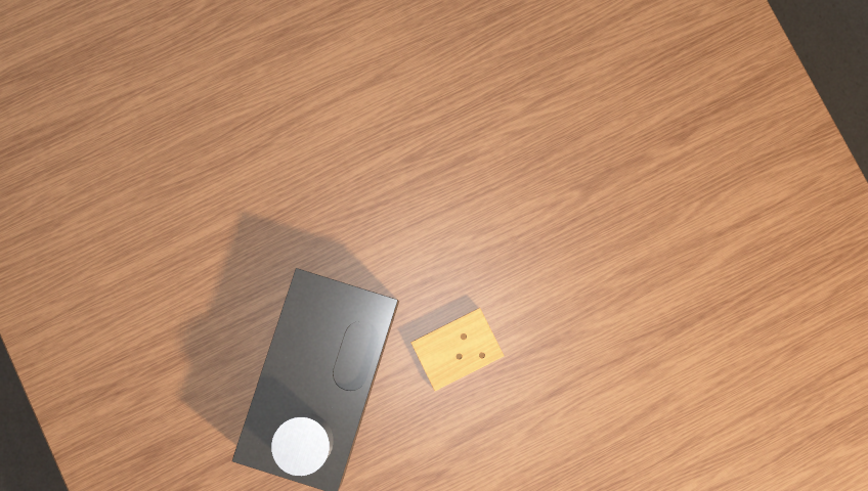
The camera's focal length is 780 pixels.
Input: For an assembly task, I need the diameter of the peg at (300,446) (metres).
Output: 0.045 m
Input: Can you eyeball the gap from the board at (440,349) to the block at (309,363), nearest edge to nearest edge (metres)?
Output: 0.020 m
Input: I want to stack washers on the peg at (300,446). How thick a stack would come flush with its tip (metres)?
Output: 0.029 m
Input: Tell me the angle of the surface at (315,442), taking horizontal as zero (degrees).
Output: 0 deg
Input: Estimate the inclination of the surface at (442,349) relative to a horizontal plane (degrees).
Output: 0 deg
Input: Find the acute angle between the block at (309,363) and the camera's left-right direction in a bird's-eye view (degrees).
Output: 73 deg
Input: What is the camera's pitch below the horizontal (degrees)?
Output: 84 deg
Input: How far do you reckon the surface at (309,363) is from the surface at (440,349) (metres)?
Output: 0.116 m
